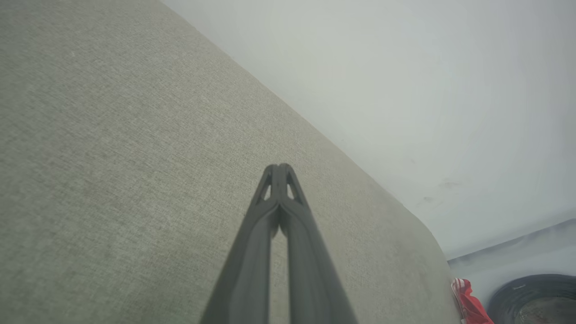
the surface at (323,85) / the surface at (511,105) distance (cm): 54
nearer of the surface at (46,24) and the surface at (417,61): surface at (46,24)
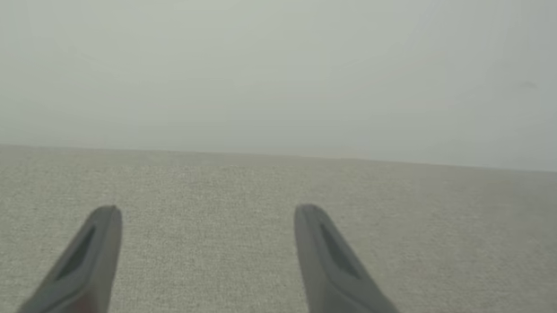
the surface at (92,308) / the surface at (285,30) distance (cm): 59
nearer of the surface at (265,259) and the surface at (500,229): surface at (265,259)
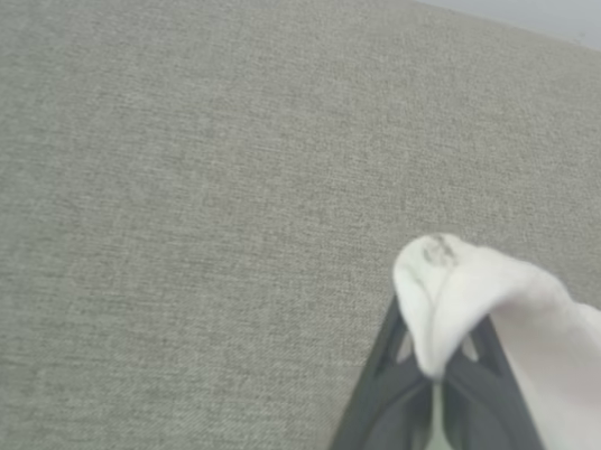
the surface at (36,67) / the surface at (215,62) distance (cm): 7
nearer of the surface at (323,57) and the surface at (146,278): surface at (146,278)
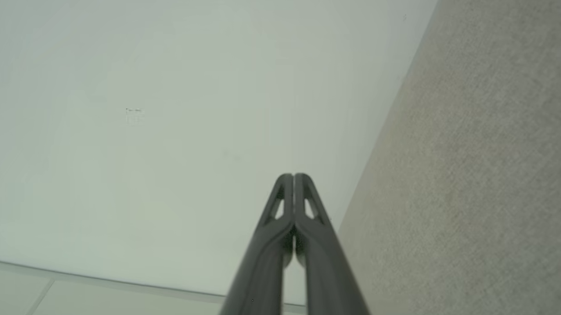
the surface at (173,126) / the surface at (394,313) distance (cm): 60
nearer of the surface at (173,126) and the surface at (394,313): surface at (394,313)
